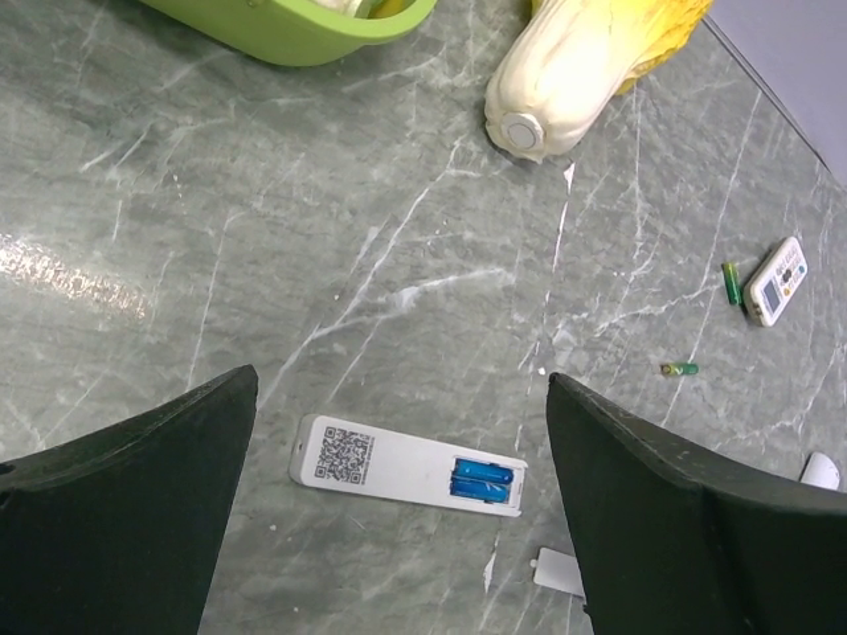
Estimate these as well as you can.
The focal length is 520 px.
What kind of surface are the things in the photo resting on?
They are on a grey surface with a white-veined marble pattern.
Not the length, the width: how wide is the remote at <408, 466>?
about 34 mm
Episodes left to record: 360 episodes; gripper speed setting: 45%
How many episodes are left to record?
There are 360 episodes left to record.
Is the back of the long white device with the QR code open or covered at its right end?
Open
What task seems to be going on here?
Changing batteries in remotes
